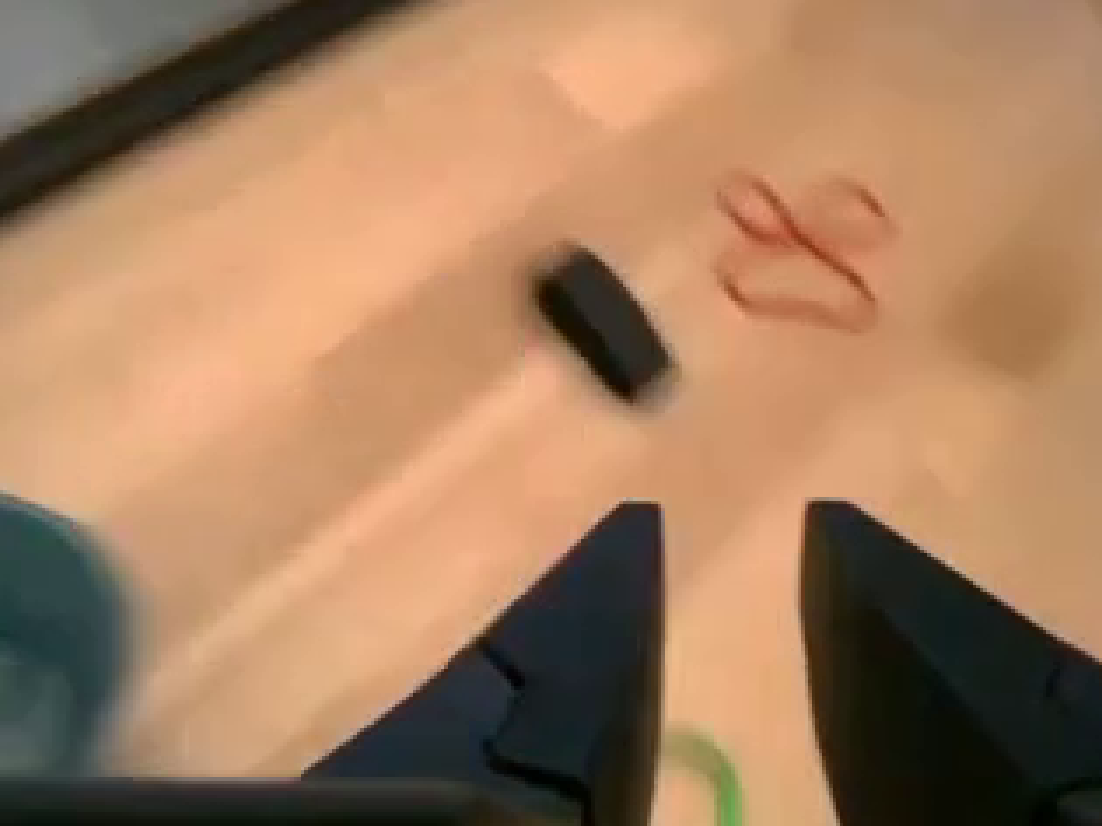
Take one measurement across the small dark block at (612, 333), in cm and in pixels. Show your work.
True size ≈ 5.7 cm
Edge pixels: (548, 262), (658, 384)
Apparent size = √((658 − 548)² + (384 − 262)²) = 164 px
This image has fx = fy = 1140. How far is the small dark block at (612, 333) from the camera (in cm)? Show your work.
Distance = focal length × true size / apparent size = 1140 × 5.7 / 164 = 39.6 cm
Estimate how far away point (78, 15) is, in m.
1.448
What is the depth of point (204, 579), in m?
0.330
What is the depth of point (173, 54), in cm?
40.0
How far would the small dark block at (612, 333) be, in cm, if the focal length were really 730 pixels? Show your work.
Distance = focal length × true size / apparent size = 730 × 5.7 / 164 = 25.4 cm
